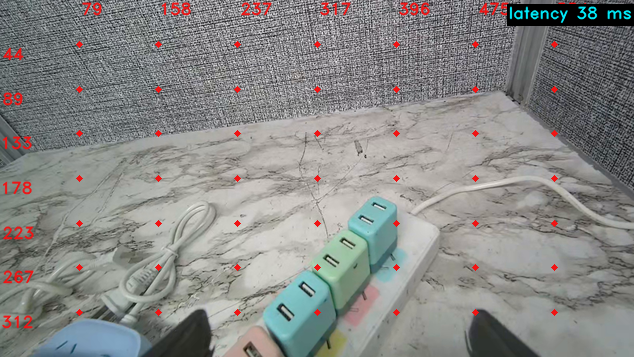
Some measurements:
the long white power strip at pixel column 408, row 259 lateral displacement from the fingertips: right 2.2 inches
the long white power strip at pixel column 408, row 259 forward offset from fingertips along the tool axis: 4.6 inches
